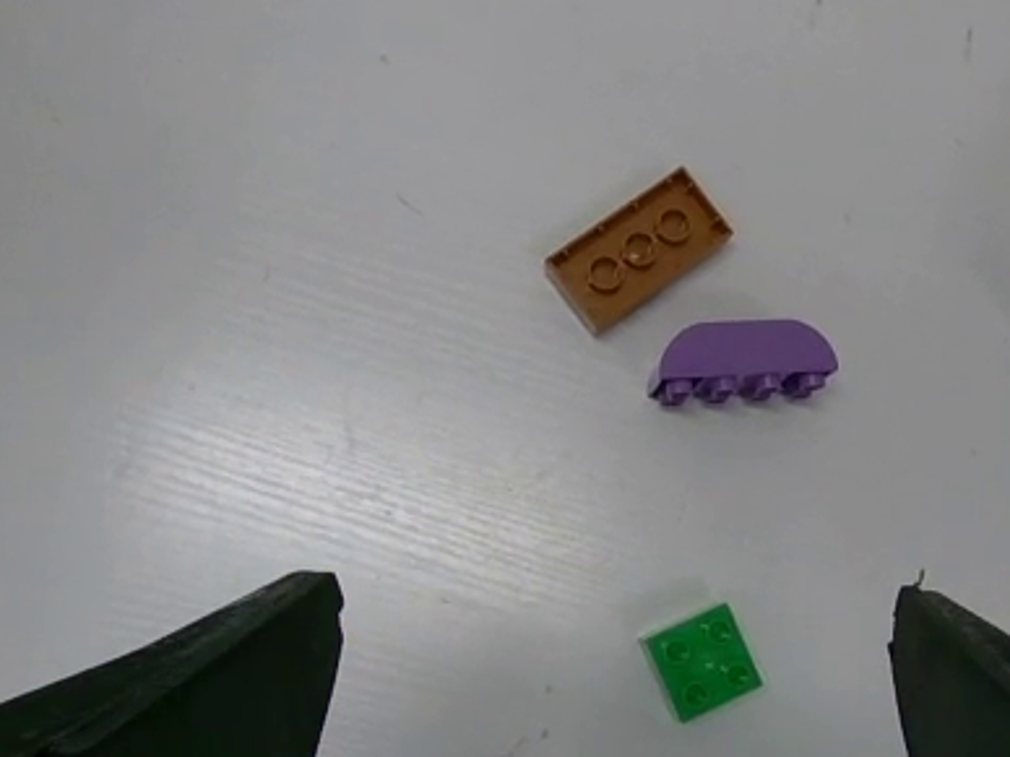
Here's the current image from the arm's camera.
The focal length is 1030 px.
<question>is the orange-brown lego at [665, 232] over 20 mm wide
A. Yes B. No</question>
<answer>A</answer>
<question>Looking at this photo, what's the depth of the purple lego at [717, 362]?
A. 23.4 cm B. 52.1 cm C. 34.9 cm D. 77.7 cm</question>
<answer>C</answer>
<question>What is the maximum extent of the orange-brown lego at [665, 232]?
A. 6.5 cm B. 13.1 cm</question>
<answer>A</answer>
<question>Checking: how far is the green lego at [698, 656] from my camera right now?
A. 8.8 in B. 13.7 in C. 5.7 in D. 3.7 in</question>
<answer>B</answer>
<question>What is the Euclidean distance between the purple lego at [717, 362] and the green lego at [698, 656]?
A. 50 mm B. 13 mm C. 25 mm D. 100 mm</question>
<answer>D</answer>
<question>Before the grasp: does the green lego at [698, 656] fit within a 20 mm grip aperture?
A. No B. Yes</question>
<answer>A</answer>
